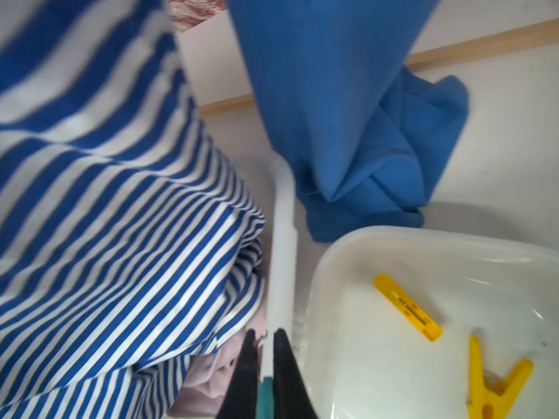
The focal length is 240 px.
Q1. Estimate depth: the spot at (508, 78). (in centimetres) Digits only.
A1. 23

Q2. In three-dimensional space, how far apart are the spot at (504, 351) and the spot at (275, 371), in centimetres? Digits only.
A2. 20

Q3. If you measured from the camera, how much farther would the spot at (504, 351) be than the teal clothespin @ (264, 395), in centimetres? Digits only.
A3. 10

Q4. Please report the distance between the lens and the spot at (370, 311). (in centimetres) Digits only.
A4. 22

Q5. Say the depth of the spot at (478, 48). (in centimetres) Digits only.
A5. 24

